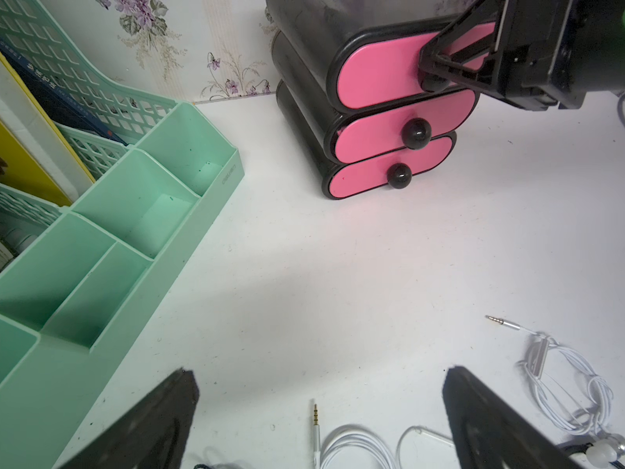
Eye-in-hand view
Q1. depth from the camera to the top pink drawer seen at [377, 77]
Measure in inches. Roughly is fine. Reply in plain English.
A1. The distance from the camera to the top pink drawer seen at [377, 77] is 9 inches.

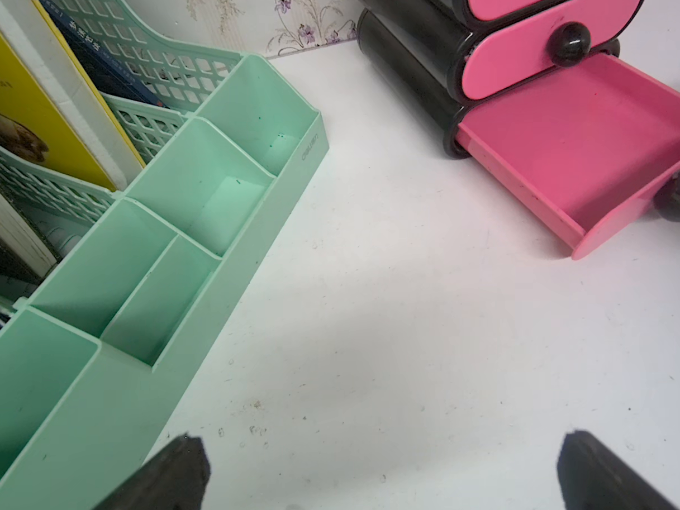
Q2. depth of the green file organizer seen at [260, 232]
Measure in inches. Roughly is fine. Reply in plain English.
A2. The distance from the camera to the green file organizer seen at [260, 232] is 13 inches.

